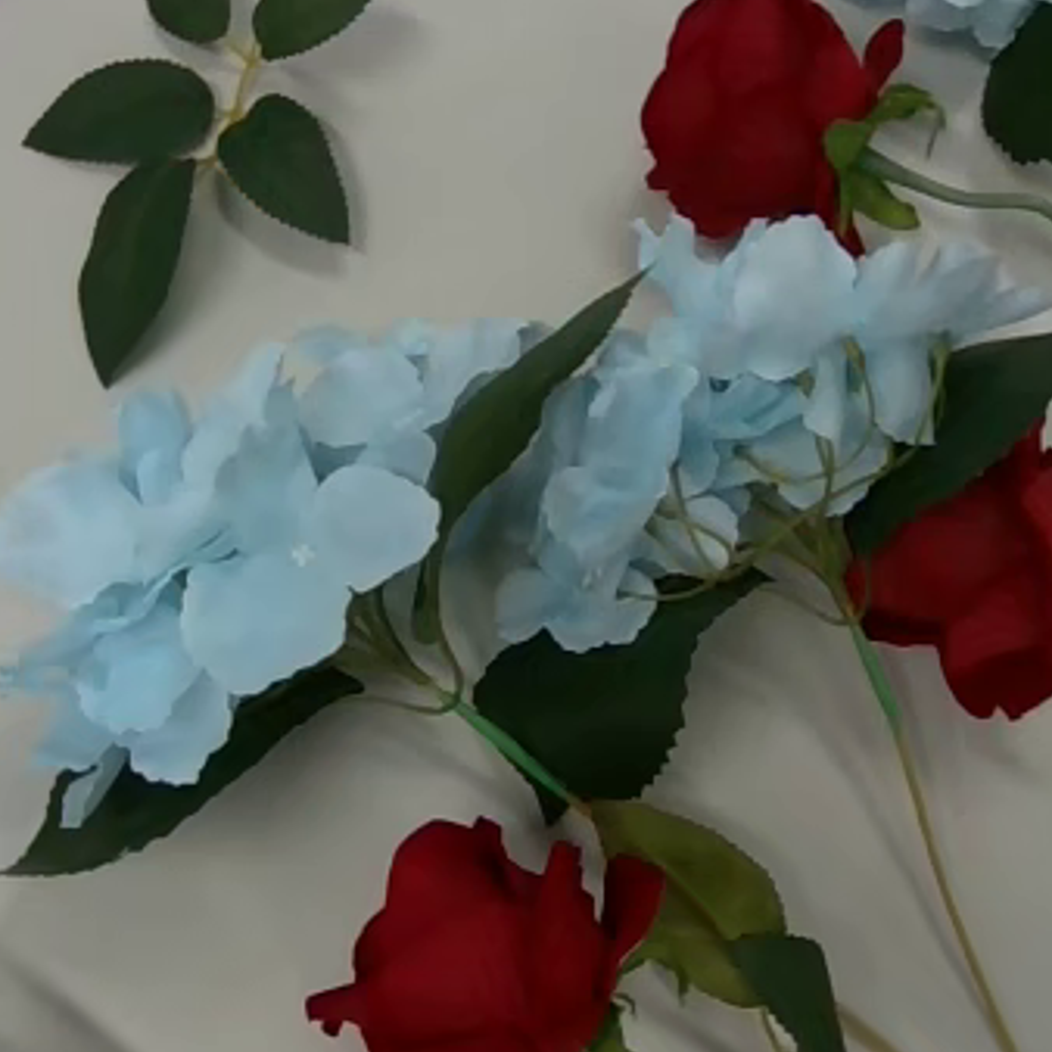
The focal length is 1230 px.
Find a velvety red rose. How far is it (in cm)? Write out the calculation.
Pixel: (477, 988)
Opposite edges: (375, 917), (588, 1046)
Size in pixels = sqrt((588 - 375)**2 + (1046 - 917)**2) = 249 px
True size ~ 6.0 cm
Depth = focal length * true size / size in pixels = 1230 * 6.0 / 249 = 29.6 cm
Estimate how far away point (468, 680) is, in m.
0.369
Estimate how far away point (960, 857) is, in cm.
37.2
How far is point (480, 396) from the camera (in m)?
0.287
